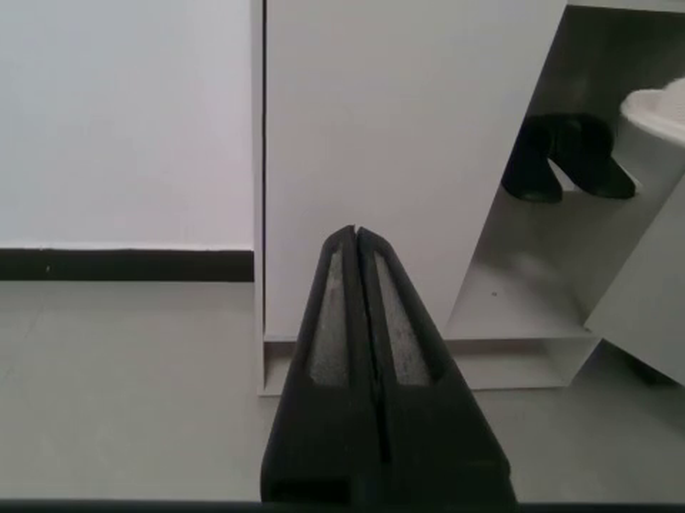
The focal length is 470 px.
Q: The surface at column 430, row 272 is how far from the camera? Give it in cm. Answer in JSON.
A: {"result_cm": 63.2}
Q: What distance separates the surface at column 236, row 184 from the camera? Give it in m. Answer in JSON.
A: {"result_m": 0.850}
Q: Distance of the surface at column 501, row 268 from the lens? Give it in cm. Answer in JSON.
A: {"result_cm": 87.9}
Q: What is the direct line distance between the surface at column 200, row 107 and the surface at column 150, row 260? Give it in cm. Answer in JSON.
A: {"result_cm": 33.5}
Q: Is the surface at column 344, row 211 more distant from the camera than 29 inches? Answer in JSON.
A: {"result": false}
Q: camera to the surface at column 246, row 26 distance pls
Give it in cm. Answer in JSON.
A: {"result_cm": 68.0}
